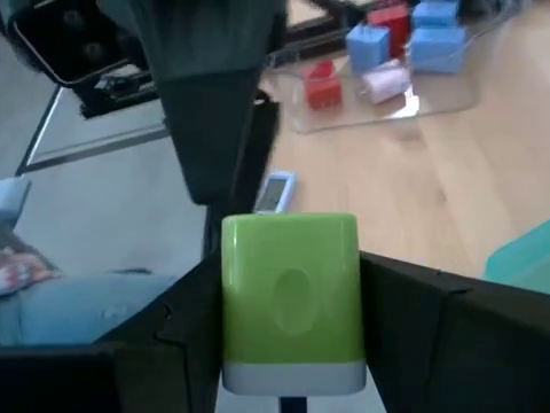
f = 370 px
**Question:** What's the front-to-back distance from the green block seen at (291, 301) to the red block seen at (321, 85), relative to the camera (metres)?
**Answer:** approximately 0.402 meters

**Question:** How far apart, point to point, are the red block seen at (321, 85) and the green block seen at (291, 301) (metres)?
**Answer:** approximately 0.443 meters

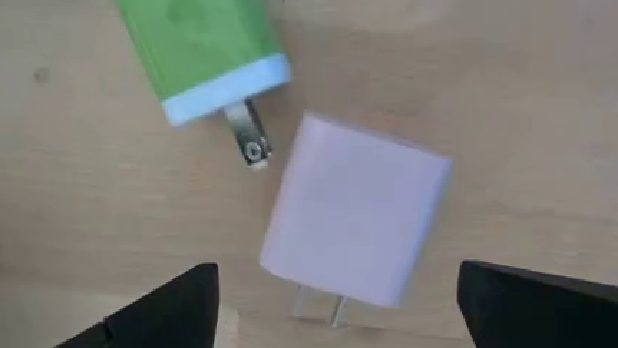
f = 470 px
**Question:** How far apart, point to point, are the lavender block seen at (359, 225) and the green block seen at (195, 26) (metres)?
**Answer:** approximately 0.062 meters

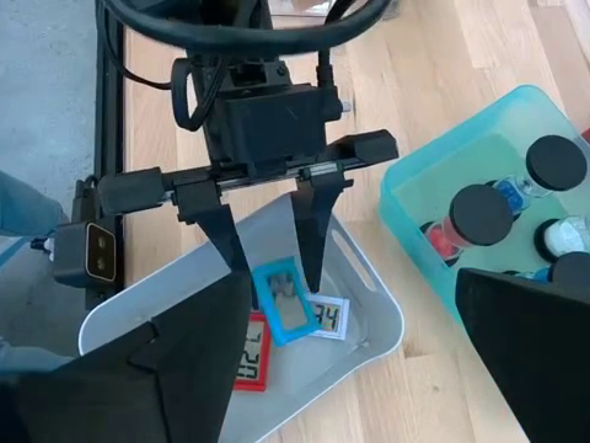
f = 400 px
**Question:** How far apart, point to point, are the white tray seen at (191, 276) and the teal rectangle seen at (280, 302) (metres)?
**Answer:** approximately 0.076 meters

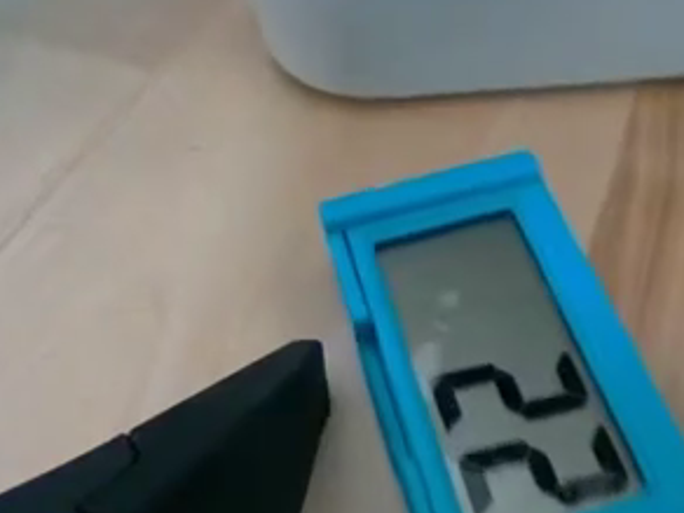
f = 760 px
**Question:** How far apart, point to point, are pixel (233, 19) and the teal rectangle seen at (516, 392) (metres)?
**Answer:** approximately 0.111 meters

